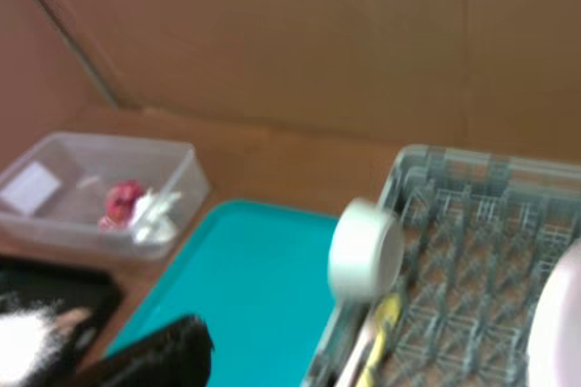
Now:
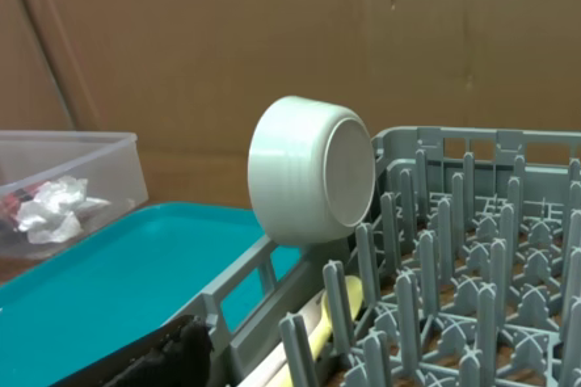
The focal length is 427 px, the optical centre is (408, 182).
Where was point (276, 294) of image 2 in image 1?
[350, 322]
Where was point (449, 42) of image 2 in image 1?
[452, 60]
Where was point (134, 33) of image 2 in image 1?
[147, 14]
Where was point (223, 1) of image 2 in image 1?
[235, 1]
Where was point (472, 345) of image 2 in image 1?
[468, 339]
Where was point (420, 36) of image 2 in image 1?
[426, 52]
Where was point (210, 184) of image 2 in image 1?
[254, 166]
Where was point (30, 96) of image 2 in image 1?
[55, 61]
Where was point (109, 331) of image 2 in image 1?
[239, 326]
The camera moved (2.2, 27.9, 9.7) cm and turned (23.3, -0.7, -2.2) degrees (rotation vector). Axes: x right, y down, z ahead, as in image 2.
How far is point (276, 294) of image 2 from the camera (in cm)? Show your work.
Same point in image 1: (350, 322)
Lens distortion: small
Corrected for the turn = (350, 322) rotated by (-23.3, 0.7, 2.2) degrees = (330, 555)
Disparity in y = 555 − 294 = 261 px
Pixels from centre = 555 − 182 = 373 px
Depth = (focal length × move down − pixels from centre × move ahead) ÷ disparity = (427 × 27.9 − 373 × 9.7) ÷ 261 = (11913.3 − 3618.1) ÷ 261 = 8295.2 ÷ 261 = 31.8 cm
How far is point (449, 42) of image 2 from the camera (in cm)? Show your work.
Same point in image 1: (452, 60)
Lens distortion: small
Corrected for the turn = (452, 60) rotated by (-23.3, 0.7, 2.2) degrees = (457, 239)
Disparity in y = 239 − 42 = 197 px
Pixels from centre = 239 − 182 = 57 px
Depth = (focal length × move down − pixels from centre × move ahead) ÷ disparity = (427 × 27.9 − 57 × 9.7) ÷ 197 = (11913.3 − 552.9) ÷ 197 = 11360.4 ÷ 197 = 57.7 cm
